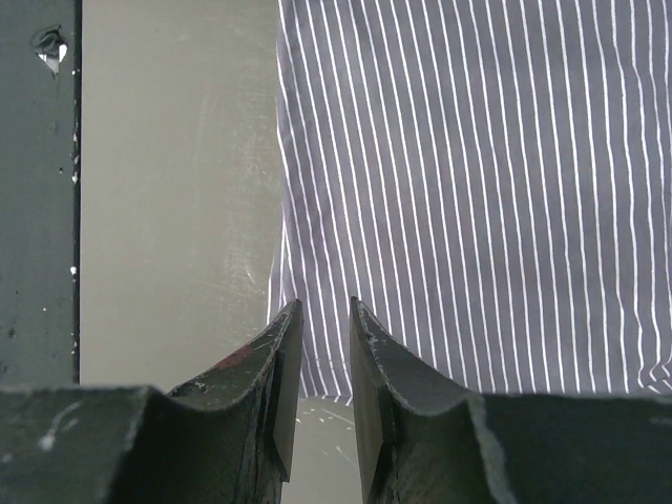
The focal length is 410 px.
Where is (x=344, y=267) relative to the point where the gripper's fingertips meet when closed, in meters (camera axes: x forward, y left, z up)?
(0.063, -0.008, 0.014)

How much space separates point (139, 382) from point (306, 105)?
0.188 m

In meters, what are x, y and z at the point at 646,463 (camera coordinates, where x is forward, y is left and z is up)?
(0.031, -0.024, -0.016)

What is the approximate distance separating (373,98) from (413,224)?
64 mm

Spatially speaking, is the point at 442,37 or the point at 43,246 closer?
the point at 442,37

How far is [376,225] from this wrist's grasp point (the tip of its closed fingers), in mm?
71

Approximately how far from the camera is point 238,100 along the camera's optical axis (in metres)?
0.208

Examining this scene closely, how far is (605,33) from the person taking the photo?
0.176m

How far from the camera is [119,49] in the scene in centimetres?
21.4

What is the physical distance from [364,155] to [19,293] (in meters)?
0.223

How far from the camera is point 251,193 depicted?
0.215 meters

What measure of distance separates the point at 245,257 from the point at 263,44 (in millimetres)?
108

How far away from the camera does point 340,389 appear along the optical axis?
22.5 cm

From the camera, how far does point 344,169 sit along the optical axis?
0.204 meters

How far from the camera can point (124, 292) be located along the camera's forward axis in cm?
23.7

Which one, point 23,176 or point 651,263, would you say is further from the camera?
point 23,176

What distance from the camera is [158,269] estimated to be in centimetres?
23.1

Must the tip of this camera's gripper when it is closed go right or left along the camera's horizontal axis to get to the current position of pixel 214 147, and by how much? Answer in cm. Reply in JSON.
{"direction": "left", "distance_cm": 5.9}

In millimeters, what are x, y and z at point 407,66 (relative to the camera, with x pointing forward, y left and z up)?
(192, -34, 88)

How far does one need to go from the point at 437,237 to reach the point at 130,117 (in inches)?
6.84

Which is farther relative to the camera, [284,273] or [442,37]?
[284,273]

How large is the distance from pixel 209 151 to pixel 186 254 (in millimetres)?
58

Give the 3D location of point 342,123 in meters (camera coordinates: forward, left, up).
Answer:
(0.201, -0.003, 0.065)

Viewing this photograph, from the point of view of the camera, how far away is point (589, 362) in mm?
200

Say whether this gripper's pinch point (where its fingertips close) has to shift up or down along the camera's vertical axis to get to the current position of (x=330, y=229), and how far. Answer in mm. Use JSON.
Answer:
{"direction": "up", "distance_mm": 33}
